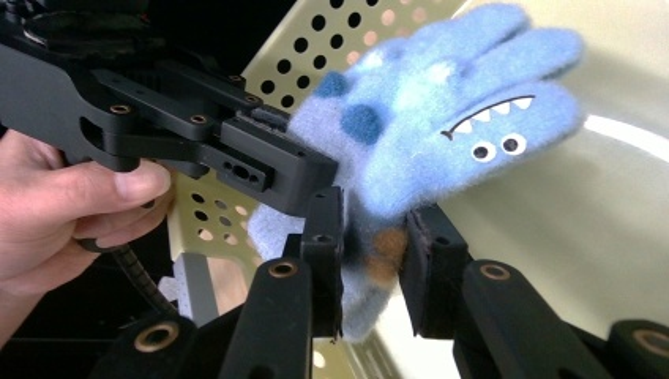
Looking at this photo, what's the depth of pixel [597, 79], in inches? approx. 6.0 inches
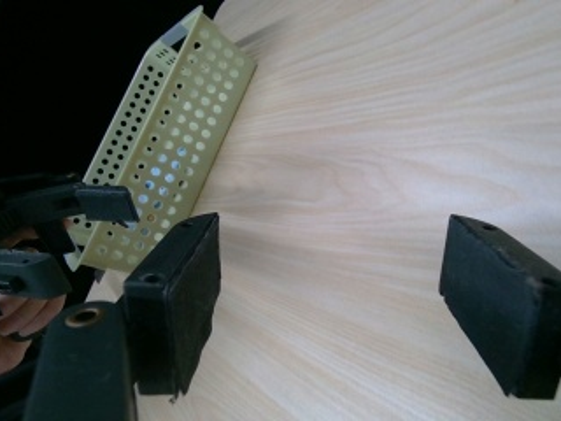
Looking at this photo, what's the depth of pixel [256, 34], in inches? approx. 19.0 inches
